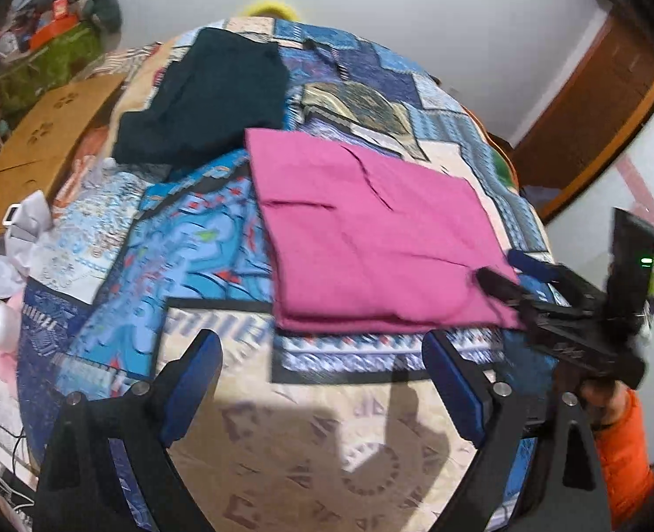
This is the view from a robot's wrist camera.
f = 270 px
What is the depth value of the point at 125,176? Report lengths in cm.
28.6cm
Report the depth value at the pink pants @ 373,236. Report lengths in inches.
6.6in
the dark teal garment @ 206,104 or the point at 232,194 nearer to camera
The point at 232,194
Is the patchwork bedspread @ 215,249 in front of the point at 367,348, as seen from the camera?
No
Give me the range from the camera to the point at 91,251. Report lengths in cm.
22.3cm
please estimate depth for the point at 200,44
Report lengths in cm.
31.7cm
